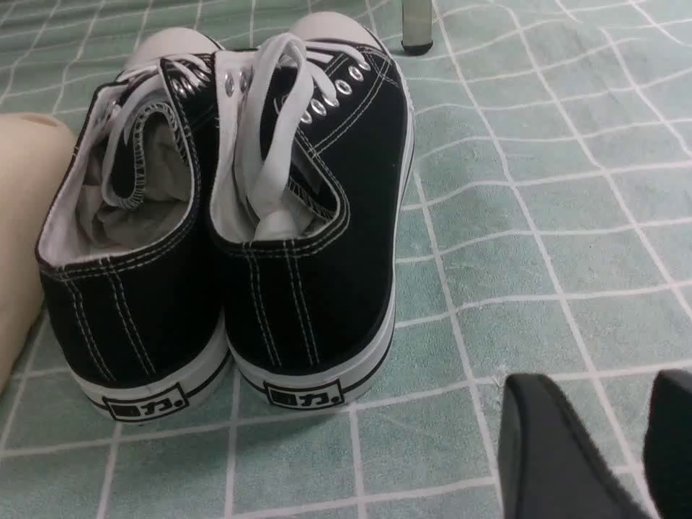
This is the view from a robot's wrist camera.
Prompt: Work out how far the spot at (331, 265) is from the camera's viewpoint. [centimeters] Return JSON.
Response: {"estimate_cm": 22.0}

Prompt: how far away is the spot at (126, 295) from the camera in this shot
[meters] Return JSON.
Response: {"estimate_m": 0.220}

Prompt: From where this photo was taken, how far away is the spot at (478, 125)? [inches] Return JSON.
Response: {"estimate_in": 15.5}

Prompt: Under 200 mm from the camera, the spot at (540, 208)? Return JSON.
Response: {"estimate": false}

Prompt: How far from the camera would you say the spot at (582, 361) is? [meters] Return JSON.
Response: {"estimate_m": 0.268}

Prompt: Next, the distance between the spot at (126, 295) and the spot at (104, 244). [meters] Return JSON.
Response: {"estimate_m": 0.066}

